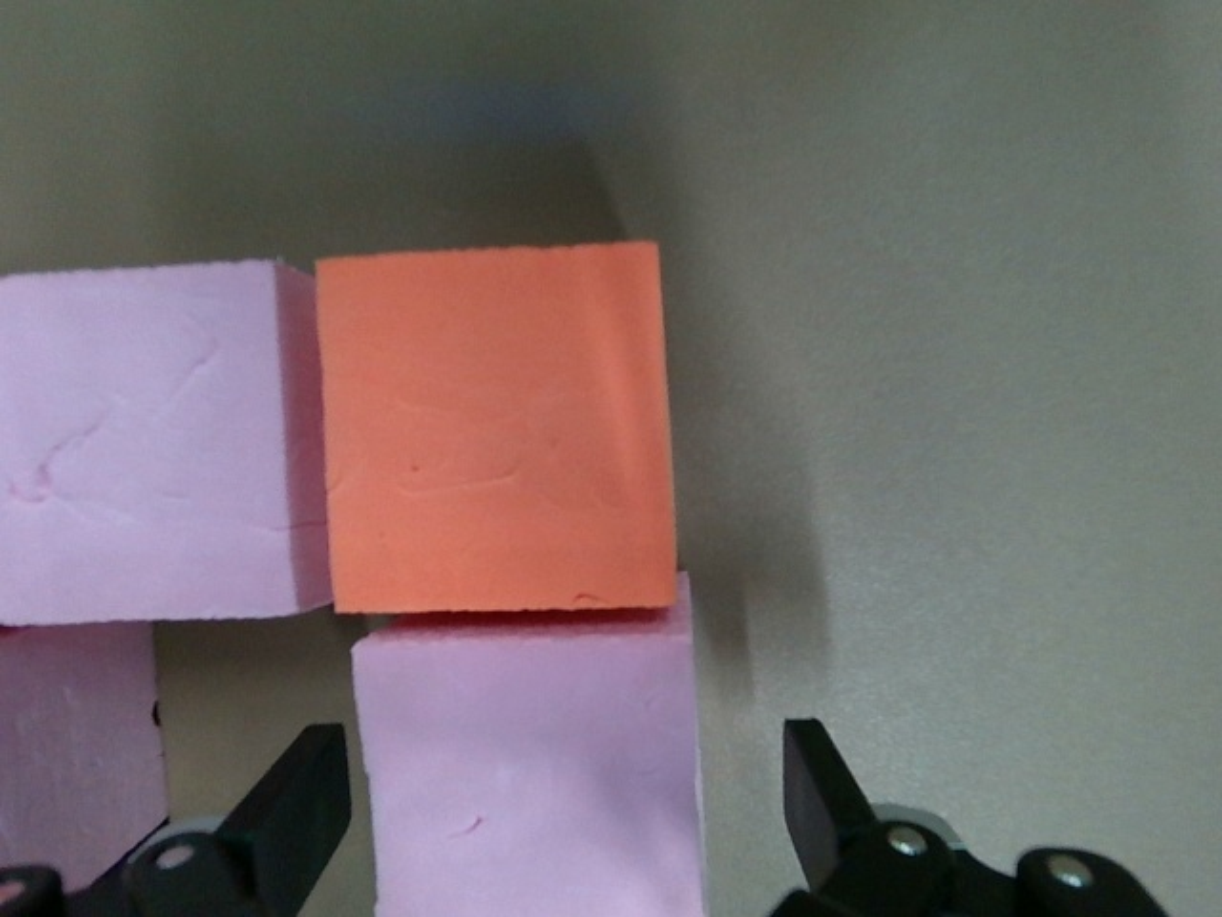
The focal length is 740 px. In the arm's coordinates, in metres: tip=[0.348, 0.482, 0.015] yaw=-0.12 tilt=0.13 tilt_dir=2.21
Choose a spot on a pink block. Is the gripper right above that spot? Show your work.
Pink block: pixel (526, 765)
Where the gripper would land: (566, 730)
Offset right in the picture ≈ -0.001 m
Offset up in the picture ≈ 0.009 m, after correcting for the viewing angle (in raw pixels, the point is below the landing spot)
Picture right, in the arm's axes = (cos(yaw), sin(yaw)) = (cos(-0.12), sin(-0.12)) = (0.993, -0.120)
Picture up, in the arm's axes = (-sin(yaw), cos(yaw)) = (0.120, 0.993)
Move = offset right × picture right + offset up × picture up = -0.001 × (0.993, -0.120) + 0.009 × (0.120, 0.993) = (0.000, 0.009) m
New position = tip + move = (0.348, 0.482) + (0.000, 0.009) = (0.348, 0.491) m
Length of the move = √(0.000² + 0.009²) = 0.009 m
Lined up (within 0.02 m)? 0.009 < 0.02, so yes
